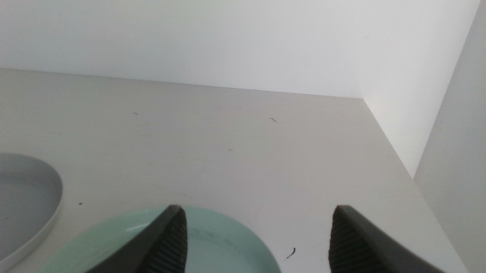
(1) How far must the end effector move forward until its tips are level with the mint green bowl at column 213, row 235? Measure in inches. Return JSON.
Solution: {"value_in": 6.6}
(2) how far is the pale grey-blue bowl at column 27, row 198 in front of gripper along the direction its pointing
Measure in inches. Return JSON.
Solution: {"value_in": 8.1}
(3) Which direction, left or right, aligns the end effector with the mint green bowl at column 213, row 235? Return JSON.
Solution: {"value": "left"}
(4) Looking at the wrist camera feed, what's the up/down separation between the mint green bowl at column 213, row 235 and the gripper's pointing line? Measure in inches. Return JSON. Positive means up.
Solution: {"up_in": -5.0}
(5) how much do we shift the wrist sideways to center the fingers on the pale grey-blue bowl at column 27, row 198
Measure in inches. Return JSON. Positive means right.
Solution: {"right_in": -8.9}
